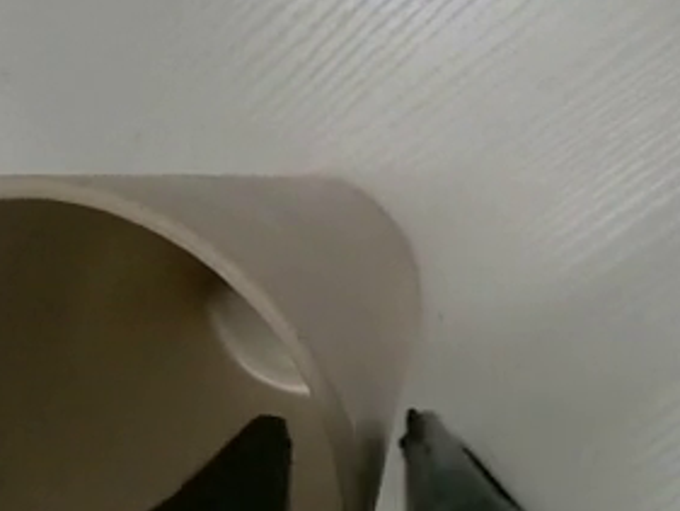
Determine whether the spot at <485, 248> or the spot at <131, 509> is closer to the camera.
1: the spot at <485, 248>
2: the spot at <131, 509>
2: the spot at <131, 509>
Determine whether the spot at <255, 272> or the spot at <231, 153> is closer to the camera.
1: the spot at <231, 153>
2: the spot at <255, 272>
2: the spot at <255, 272>
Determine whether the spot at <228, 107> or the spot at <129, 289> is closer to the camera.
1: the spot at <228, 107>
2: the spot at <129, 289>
2: the spot at <129, 289>
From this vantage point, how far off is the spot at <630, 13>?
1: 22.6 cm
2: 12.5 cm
1: 22.6 cm
